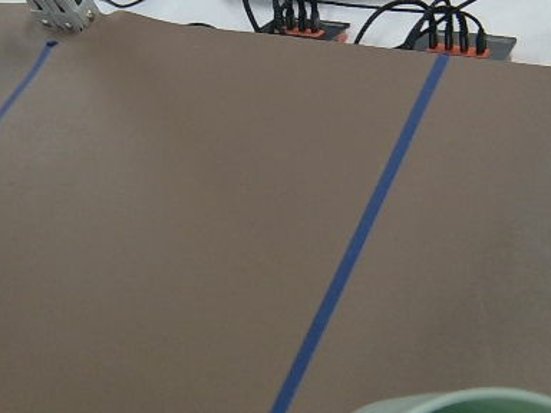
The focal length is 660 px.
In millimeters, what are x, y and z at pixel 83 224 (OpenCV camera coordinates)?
(-156, 15, 538)

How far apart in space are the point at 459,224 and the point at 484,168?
1.87 inches

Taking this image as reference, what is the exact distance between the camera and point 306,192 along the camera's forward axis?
493 mm

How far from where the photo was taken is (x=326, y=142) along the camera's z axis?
20.23 inches

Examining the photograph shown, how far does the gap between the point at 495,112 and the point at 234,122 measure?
207mm

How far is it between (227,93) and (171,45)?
0.324 ft

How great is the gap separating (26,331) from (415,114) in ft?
1.104

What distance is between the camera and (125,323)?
18.77 inches

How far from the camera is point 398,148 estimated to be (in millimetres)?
492

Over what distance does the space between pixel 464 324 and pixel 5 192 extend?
405 millimetres

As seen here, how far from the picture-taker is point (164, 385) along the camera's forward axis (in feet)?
1.452

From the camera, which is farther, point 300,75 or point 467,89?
point 300,75

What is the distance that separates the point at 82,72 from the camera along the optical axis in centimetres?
64.6

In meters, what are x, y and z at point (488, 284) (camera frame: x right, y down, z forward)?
(0.133, 0.049, 0.417)

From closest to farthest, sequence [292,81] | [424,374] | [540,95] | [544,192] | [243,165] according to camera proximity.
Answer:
[424,374]
[544,192]
[540,95]
[243,165]
[292,81]

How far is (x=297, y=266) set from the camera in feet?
1.518

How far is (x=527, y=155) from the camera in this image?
18.04 inches

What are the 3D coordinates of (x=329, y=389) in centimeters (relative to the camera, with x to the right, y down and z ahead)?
(3.3, 11.2, 41.1)

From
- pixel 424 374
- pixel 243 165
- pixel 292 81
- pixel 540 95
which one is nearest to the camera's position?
pixel 424 374

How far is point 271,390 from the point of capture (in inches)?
16.55

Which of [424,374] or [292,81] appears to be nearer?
[424,374]

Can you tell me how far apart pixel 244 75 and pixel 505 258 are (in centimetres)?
27.6

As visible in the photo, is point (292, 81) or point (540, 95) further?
point (292, 81)
